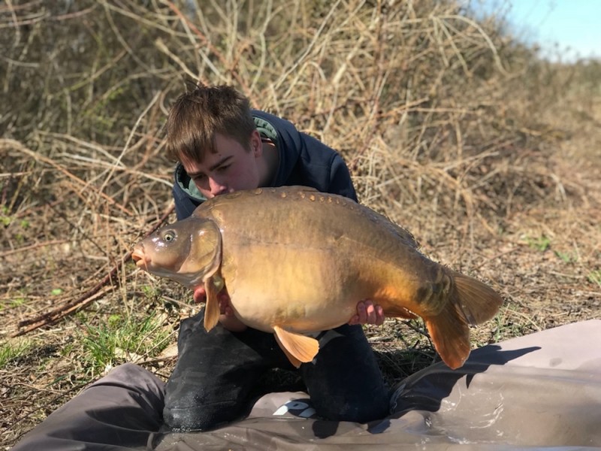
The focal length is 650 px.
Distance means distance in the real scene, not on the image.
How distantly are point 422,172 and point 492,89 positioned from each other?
174 cm

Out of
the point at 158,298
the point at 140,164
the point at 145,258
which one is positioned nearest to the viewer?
the point at 145,258

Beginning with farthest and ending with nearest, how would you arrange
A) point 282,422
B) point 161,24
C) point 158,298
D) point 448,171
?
point 161,24 → point 448,171 → point 158,298 → point 282,422

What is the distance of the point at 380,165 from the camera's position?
3891 mm

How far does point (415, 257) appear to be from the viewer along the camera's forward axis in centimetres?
174

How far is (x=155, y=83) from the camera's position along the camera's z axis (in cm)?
577

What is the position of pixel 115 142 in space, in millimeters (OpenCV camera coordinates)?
(-1505, -675, 5262)

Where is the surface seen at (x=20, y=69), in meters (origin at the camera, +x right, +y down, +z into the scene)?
(-2.26, -1.26, 5.22)

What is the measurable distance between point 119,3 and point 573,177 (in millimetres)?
4001

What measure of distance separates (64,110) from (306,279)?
4.30 metres

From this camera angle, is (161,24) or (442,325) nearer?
(442,325)

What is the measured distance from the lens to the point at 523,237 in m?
4.09

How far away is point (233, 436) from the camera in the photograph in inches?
76.3

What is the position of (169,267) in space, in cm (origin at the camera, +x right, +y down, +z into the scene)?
(-33, 10, 163)

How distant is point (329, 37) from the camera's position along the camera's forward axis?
13.6 ft

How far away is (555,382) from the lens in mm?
1903

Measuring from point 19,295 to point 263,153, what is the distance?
1.73 m

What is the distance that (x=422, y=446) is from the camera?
177 cm

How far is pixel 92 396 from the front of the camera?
197cm

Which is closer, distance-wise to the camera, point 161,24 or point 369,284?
point 369,284

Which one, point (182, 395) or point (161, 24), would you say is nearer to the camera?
point (182, 395)

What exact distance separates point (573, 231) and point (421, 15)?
1.88 metres

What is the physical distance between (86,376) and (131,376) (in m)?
0.32
